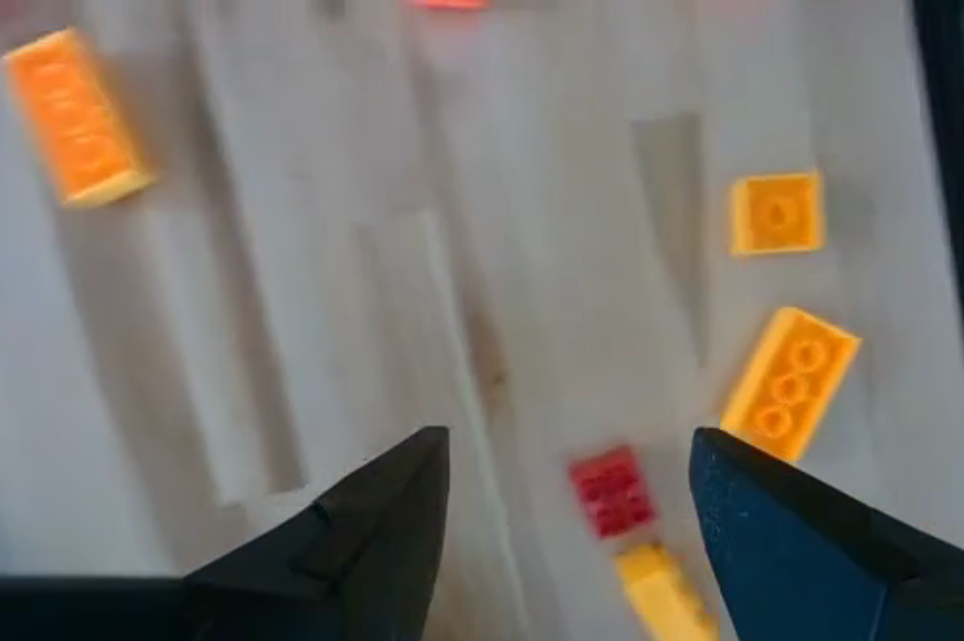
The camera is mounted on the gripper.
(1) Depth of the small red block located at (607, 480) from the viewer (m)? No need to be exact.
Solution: Looks like 0.29 metres.
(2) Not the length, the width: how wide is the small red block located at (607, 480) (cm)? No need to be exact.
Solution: Roughly 3 centimetres.
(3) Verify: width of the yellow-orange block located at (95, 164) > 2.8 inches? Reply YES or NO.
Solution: NO
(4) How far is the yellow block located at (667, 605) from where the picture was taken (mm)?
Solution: About 271 millimetres from the camera.
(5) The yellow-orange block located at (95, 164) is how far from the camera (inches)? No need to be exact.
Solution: It's about 10 inches away.
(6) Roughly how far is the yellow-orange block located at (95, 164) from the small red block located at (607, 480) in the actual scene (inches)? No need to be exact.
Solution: Straight line: 10 inches.
